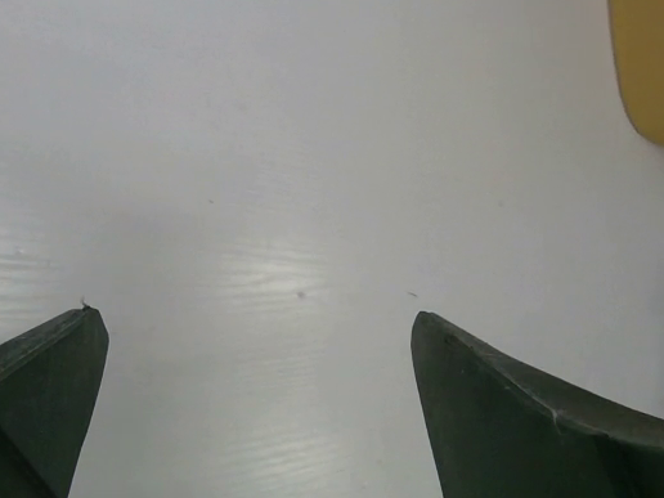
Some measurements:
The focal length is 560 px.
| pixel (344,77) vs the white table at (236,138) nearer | the white table at (236,138) |
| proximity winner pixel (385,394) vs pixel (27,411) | pixel (27,411) |
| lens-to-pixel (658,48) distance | 59.5 centimeters |
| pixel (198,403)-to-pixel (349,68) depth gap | 9.5 centimeters |
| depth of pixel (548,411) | 8.4 centimeters |
